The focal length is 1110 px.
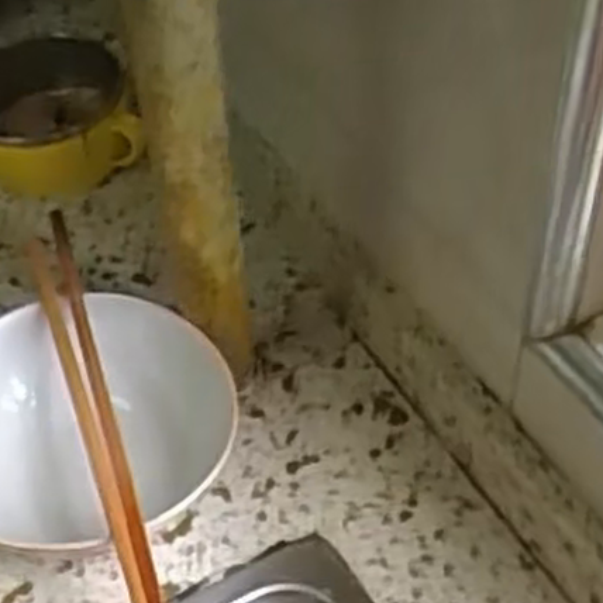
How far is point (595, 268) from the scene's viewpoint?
0.412 metres

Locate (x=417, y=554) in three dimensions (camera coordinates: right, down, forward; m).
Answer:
(0.051, 0.110, 0.488)

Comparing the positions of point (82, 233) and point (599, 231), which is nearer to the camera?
point (599, 231)

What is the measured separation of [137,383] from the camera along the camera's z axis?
513mm

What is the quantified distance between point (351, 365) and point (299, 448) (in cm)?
5.5

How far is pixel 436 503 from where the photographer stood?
1.654 ft

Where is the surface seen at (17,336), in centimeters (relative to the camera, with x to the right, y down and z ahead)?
(-12.9, 1.6, 50.2)

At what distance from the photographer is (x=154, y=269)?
611mm

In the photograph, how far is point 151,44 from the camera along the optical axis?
14.79 inches

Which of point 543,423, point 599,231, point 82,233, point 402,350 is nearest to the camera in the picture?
point 599,231

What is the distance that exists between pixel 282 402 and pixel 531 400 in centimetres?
13.4

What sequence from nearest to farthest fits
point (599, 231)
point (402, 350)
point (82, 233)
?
point (599, 231)
point (402, 350)
point (82, 233)

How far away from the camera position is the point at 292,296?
1.946 ft

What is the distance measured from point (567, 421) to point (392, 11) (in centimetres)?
37.2

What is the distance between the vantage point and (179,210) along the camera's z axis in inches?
17.25

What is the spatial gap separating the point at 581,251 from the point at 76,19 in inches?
18.53

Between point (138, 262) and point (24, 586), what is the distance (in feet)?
0.648

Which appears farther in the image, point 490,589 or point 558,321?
point 490,589

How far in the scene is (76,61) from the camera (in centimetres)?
65.4

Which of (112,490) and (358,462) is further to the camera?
(358,462)

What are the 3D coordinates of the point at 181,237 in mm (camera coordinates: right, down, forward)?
(-49, -26, 450)

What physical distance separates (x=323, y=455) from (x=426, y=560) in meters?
0.070

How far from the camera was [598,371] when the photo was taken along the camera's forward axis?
418mm
